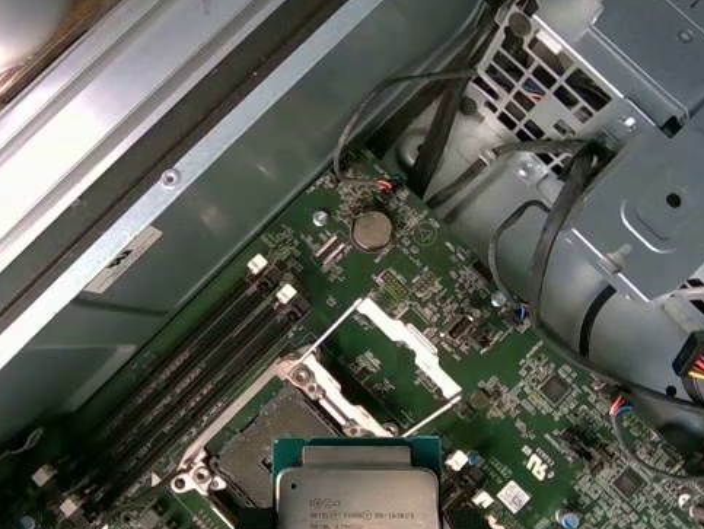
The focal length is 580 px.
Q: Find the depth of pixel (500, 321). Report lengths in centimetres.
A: The camera is 30.0 centimetres from pixel (500, 321).
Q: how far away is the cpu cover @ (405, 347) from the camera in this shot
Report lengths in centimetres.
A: That's 29.7 centimetres.
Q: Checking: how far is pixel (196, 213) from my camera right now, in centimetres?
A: That's 20.7 centimetres.
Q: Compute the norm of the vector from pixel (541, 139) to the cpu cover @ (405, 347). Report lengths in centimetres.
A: Around 12.7 centimetres, point to point.
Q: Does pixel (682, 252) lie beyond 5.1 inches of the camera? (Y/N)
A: Y
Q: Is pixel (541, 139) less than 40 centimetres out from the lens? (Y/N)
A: Y
